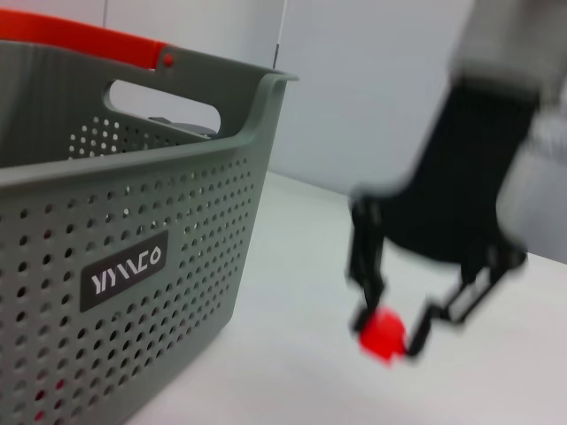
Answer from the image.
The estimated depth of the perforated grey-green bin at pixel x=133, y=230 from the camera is 24 cm.
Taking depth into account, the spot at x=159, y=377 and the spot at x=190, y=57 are 24 cm apart.
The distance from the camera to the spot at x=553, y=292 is 64 cm.
